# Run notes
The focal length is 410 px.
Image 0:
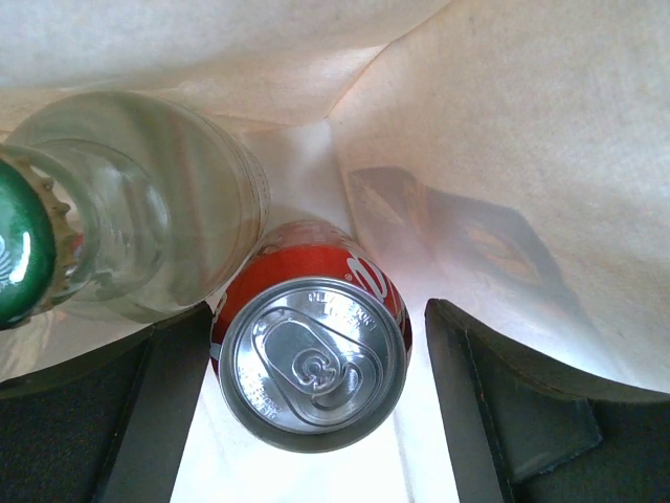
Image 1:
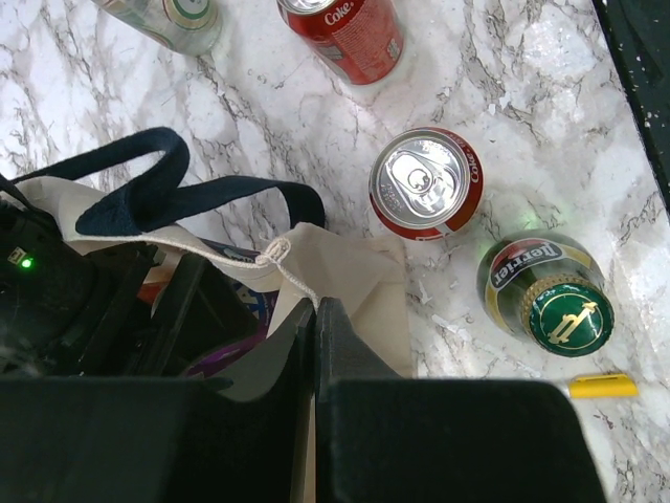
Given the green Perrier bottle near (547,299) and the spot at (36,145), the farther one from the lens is the spot at (36,145).
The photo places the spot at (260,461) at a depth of 6 cm.
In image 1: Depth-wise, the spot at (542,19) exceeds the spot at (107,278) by 10 cm.
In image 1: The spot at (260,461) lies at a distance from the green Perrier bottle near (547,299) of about 11 cm.
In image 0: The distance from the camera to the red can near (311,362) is 11 cm.
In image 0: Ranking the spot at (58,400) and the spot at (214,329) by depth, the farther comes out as the spot at (214,329).
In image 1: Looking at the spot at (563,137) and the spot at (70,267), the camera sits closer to the spot at (70,267).
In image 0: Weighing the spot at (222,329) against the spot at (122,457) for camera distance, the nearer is the spot at (122,457).
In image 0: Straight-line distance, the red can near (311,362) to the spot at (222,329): 3 cm.
